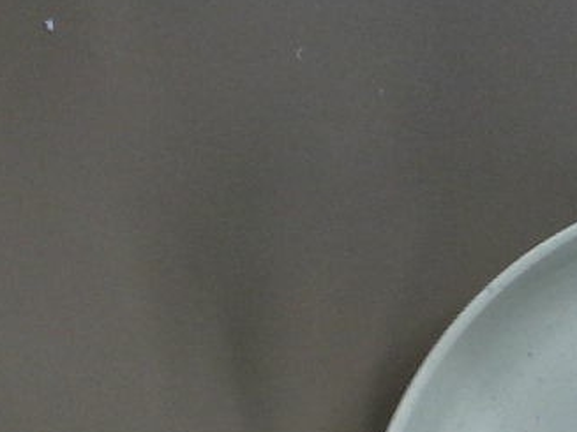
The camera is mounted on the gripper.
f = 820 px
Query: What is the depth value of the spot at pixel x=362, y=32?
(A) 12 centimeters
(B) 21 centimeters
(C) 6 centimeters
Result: B
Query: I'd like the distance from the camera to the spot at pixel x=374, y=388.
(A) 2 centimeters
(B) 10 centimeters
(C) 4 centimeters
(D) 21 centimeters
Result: D
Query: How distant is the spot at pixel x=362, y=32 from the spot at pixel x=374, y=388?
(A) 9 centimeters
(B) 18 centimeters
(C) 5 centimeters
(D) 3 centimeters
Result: A
